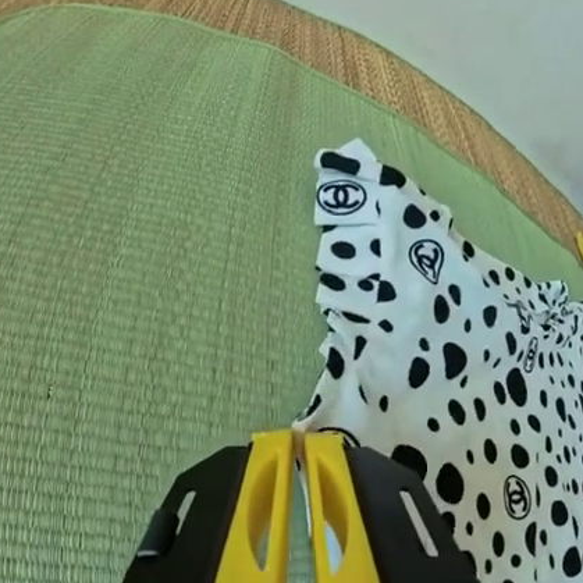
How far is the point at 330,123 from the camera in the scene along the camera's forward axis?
0.374m

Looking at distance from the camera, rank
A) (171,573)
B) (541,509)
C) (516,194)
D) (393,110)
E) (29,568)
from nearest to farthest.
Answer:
1. (171,573)
2. (29,568)
3. (541,509)
4. (393,110)
5. (516,194)

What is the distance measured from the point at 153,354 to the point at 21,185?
0.131m

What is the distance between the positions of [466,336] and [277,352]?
6.27 inches

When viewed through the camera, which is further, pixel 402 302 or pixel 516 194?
pixel 516 194

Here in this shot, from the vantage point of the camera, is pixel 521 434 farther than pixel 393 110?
No

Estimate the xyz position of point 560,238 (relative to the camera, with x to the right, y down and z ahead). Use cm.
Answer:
(46.0, -13.1, 61.6)

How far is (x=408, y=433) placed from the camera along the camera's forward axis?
21.9cm

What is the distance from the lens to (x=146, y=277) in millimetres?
200

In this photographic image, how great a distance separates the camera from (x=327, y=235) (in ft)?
0.905

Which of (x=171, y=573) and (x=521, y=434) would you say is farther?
(x=521, y=434)

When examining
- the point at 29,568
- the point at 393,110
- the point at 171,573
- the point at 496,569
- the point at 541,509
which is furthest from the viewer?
the point at 393,110

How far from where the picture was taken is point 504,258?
1.394 ft

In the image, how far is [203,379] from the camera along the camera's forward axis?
18.3 cm

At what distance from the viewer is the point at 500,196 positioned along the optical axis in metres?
0.519

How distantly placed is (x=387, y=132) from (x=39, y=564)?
462mm

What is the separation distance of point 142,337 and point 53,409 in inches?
2.11

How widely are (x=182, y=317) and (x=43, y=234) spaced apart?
88 millimetres

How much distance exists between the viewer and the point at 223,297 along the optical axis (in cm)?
21.3

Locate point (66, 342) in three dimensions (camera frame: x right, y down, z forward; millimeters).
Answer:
(-102, 16, 163)

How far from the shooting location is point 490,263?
1.260 feet

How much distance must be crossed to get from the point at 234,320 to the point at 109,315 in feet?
0.210

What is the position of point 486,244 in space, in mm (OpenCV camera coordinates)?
(209, -65, 414)
